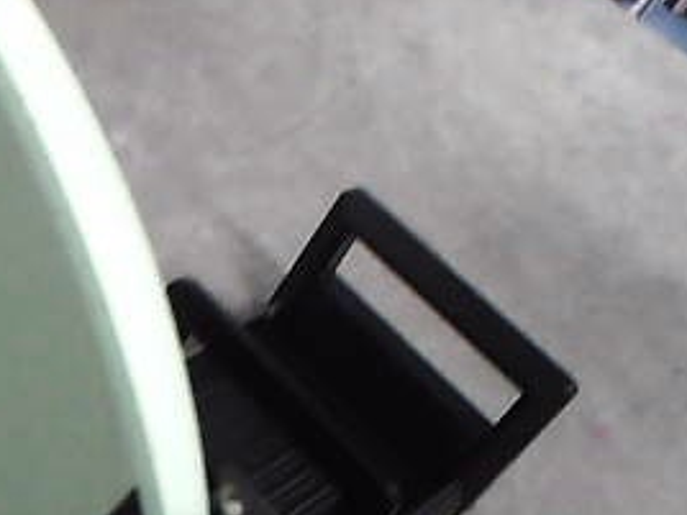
(1) Quick one: depth of the spot at 396,55?
A: 76.4 cm
B: 44.8 cm
Solution: A
(2) how far away is the spot at 185,29 from the camera in this shot
A: 116.4 cm
B: 67.0 cm
Solution: B
(3) Depth of the spot at 152,73 minus depth of the spot at 134,416?
A: 52.3 cm
B: 25.6 cm
C: 12.6 cm
Solution: A
(4) Checking: how far is the spot at 44,213 from the spot at 134,416?
A: 11.1 cm
B: 6.2 cm
C: 3.5 cm
D: 19.9 cm
Solution: C
(5) distance the spot at 152,73 and the spot at 44,90
A: 30.5 cm
B: 54.0 cm
Solution: B
(6) I need to know: is the spot at 44,90 nearer the camera than the spot at 32,429 is?
A: Yes
B: No
Solution: A
